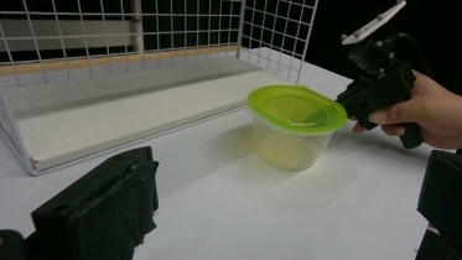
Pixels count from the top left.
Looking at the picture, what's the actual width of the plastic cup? My estimate is 0.097 m.
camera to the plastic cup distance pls About 0.319 m.
